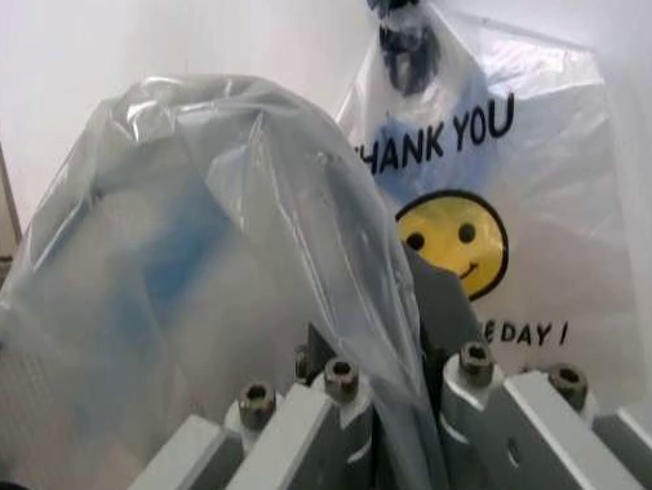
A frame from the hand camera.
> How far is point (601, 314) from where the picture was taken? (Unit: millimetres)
341 millimetres
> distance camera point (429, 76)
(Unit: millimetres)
399 millimetres
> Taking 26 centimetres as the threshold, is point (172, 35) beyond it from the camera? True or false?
True
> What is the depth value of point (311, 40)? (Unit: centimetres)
45.7 centimetres
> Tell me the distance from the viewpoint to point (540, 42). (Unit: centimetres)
34.1 centimetres
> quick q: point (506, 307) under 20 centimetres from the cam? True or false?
False
